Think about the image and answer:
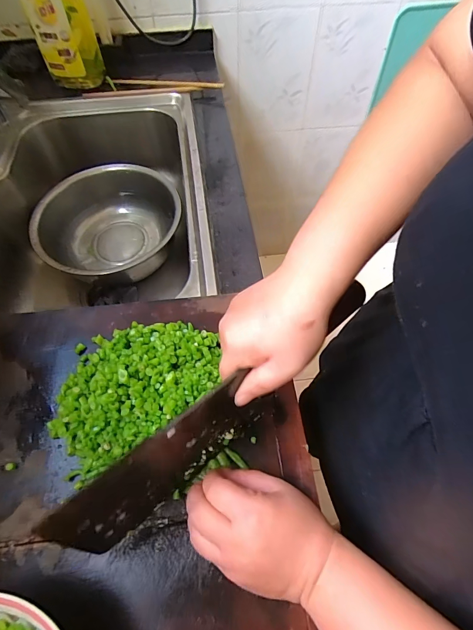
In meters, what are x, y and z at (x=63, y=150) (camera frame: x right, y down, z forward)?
(-0.400, -0.381, 0.779)

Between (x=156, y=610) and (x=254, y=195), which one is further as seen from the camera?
(x=254, y=195)

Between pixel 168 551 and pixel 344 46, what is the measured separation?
109.8cm

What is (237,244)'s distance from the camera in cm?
50.3

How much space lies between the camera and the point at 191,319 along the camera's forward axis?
400 mm

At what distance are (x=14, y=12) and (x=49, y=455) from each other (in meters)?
0.963

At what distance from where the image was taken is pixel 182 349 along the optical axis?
347 millimetres

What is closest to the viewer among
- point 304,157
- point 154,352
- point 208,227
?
point 154,352

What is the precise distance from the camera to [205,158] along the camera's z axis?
610 mm

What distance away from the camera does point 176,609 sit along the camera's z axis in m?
0.262

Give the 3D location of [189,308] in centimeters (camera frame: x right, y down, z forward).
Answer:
(-5.6, -0.8, 40.3)

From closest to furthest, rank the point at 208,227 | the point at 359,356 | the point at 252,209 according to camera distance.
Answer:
the point at 359,356
the point at 208,227
the point at 252,209

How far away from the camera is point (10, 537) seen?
0.289 m

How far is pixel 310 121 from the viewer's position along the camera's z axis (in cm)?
103.0

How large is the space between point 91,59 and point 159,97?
18.5cm

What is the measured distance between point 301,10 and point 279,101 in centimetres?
21.1

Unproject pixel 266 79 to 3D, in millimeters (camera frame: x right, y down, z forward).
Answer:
(84, -658, 939)

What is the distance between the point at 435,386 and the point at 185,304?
27.6 centimetres

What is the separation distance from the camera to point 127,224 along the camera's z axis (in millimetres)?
747

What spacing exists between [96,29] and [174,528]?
1041 millimetres

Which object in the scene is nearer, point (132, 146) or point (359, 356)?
point (359, 356)

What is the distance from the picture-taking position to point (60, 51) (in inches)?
27.16

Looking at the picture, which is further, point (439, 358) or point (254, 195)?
point (254, 195)
